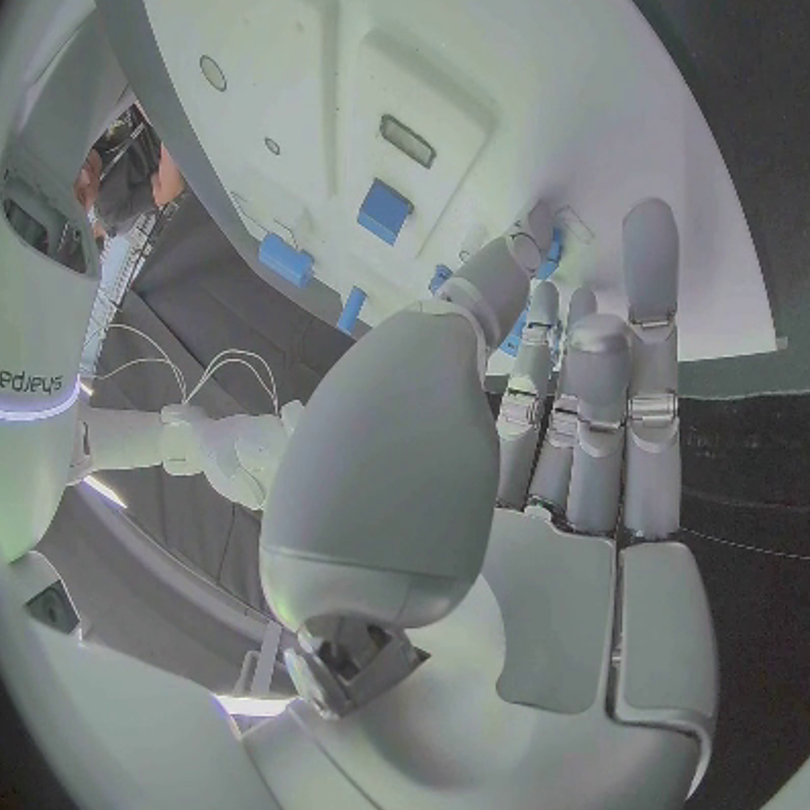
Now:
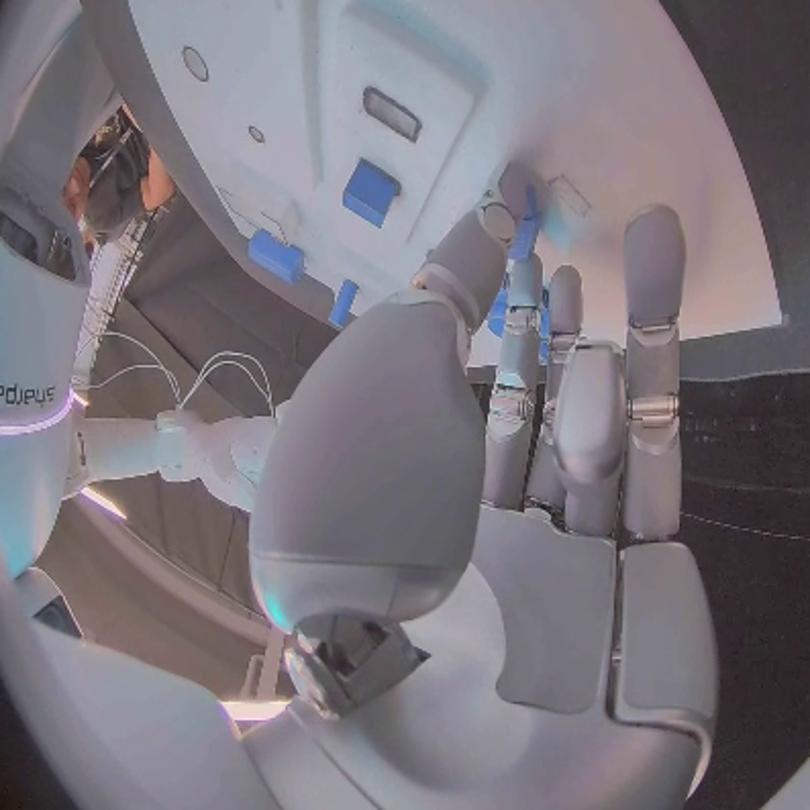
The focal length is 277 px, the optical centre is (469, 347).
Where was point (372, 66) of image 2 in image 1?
[390, 95]
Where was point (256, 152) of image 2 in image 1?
[271, 162]
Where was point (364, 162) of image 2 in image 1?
[378, 182]
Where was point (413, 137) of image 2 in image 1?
[427, 164]
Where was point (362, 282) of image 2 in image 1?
[370, 290]
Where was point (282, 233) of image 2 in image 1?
[293, 239]
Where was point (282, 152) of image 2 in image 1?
[298, 165]
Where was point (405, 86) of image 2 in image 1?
[421, 117]
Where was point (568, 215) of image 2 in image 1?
[573, 242]
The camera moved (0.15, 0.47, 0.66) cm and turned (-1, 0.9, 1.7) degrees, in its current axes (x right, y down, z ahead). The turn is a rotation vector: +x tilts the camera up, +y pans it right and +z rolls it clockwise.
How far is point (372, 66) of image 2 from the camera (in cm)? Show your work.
Same point in image 1: (390, 95)
Lens distortion: too large to triangulate
Depth by eye ≈ 7.5 cm
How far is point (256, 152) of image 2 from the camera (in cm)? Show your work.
Same point in image 1: (271, 162)
Lens distortion: too large to triangulate
Depth by eye ≈ 13.2 cm
